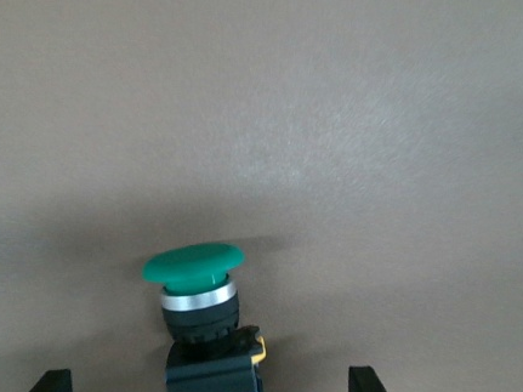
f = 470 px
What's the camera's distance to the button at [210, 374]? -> 16.3 cm
